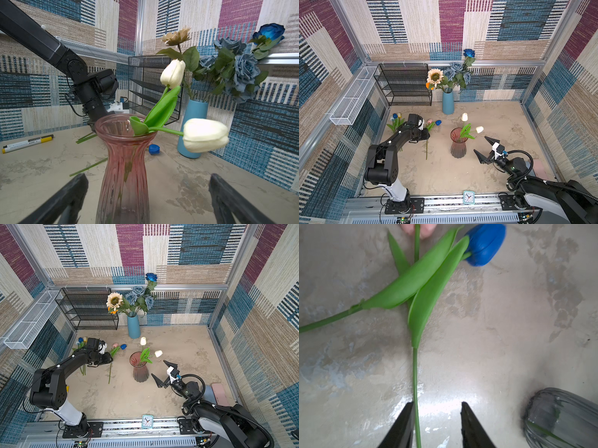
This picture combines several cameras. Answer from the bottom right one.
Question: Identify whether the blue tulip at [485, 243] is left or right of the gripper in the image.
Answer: right

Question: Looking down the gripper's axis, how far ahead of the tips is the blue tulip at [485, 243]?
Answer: 9.3 cm

